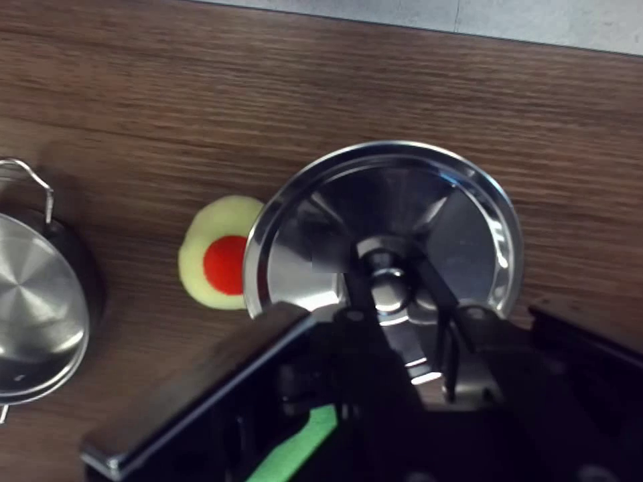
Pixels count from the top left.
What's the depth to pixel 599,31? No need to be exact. 21 centimeters
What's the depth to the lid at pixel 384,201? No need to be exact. 17 centimeters
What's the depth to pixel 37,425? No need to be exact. 27 centimeters
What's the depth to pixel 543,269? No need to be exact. 23 centimeters
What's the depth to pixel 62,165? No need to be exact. 23 centimeters
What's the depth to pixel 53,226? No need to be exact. 23 centimeters
